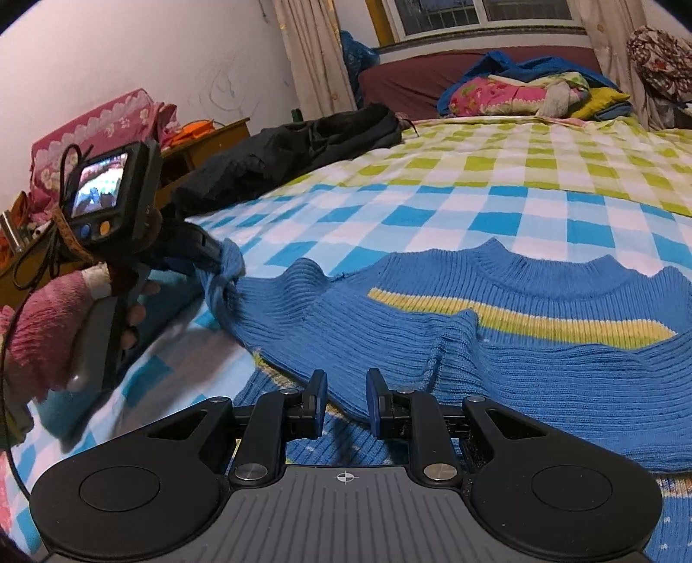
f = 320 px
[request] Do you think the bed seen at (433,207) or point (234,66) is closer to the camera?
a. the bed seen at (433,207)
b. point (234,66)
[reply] a
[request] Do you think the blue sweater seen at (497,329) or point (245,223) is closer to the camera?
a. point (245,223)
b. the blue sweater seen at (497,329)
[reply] b
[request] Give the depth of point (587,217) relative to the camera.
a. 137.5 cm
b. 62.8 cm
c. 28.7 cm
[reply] c
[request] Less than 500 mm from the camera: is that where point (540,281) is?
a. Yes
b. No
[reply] a
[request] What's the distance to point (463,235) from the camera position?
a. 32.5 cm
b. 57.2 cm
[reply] a
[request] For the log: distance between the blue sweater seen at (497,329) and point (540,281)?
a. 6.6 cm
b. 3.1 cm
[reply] a
